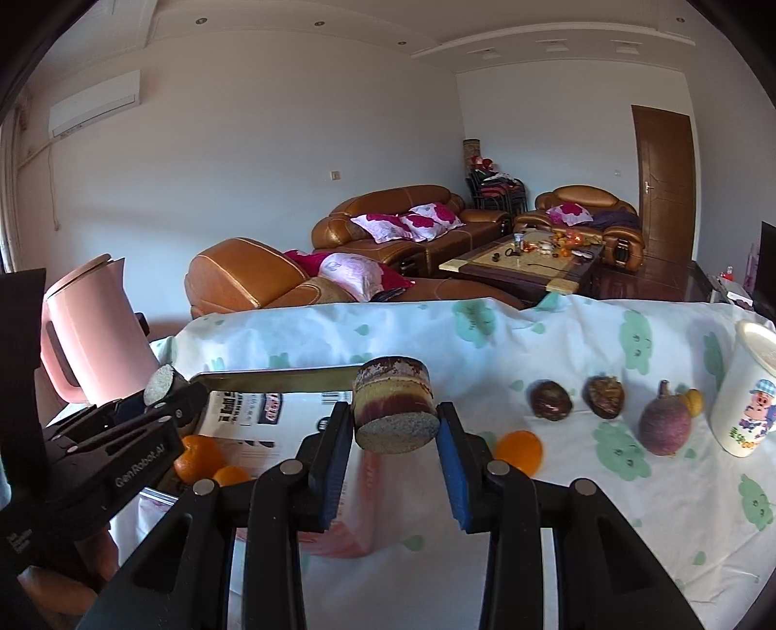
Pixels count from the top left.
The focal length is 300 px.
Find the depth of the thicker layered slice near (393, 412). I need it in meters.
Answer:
Around 0.103 m.
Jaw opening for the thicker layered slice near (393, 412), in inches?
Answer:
Maybe 1.2 in.
